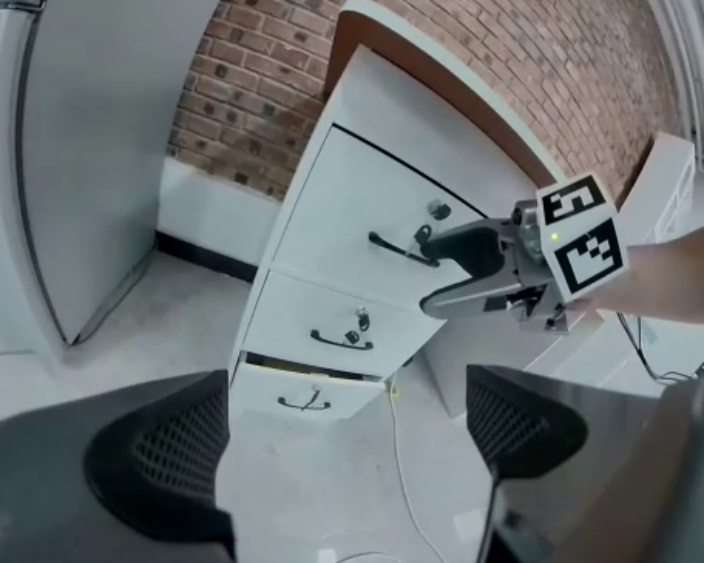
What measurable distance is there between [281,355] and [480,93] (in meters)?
0.454

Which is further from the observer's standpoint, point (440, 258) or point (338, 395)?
point (338, 395)

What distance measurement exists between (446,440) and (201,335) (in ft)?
2.973

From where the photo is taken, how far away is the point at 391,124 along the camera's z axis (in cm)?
20.0

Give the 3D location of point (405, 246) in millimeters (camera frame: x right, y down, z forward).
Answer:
(68, -45, 294)

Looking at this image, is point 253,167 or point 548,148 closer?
point 253,167

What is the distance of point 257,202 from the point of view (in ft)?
2.397

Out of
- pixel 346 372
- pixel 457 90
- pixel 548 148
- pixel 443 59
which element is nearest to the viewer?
pixel 443 59

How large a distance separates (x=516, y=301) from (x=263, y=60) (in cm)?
83.4

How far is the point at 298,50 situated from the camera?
0.484m

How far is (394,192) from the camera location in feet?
0.809

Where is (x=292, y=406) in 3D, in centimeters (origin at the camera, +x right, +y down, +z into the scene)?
(-12.1, 26.0, 45.3)

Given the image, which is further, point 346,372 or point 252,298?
point 346,372

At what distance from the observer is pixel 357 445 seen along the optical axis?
0.615 meters

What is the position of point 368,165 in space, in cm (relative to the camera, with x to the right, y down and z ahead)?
(1.7, -12.0, 22.5)

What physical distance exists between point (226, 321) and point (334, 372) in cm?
45.3

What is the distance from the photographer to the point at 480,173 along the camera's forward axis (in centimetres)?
24.0

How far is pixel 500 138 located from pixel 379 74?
14.1cm

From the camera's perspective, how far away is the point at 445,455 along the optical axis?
69.4cm

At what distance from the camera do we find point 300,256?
285 millimetres

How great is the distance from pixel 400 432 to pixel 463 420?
34.8cm

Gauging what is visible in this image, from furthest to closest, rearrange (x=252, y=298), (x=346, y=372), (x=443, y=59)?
1. (x=346, y=372)
2. (x=252, y=298)
3. (x=443, y=59)

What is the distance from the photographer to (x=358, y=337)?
373 mm
